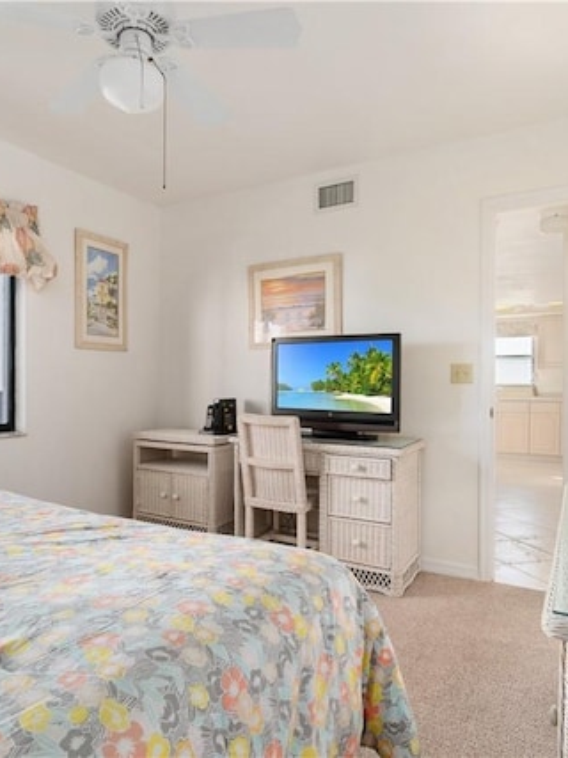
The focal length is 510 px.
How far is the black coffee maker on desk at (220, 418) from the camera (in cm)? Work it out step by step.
Edges: (220, 398), (220, 435)
Actual span ≈ 25.5 cm
Apparent span = 435 - 398 = 37 px
Distance = focal length * actual span / apparent span = 510 * 25.5 / 37 = 351.5 cm
